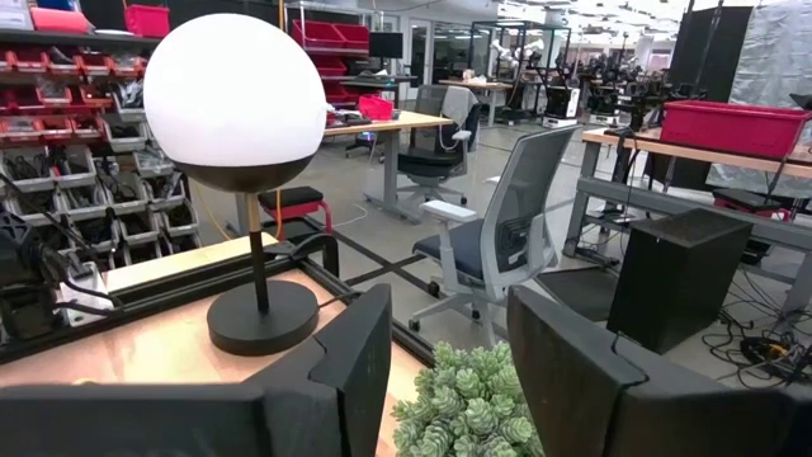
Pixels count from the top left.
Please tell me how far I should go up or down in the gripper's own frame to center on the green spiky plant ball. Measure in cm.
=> Down by 17.6 centimeters.
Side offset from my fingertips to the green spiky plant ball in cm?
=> Right by 3.2 centimeters.
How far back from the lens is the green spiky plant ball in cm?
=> About 29.5 centimeters.
